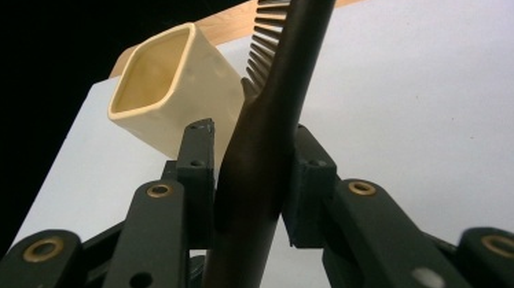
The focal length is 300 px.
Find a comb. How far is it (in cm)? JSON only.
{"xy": [294, 10], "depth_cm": 7.6}
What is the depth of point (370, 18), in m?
0.277
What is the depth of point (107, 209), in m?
0.379
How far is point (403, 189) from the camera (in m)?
0.197
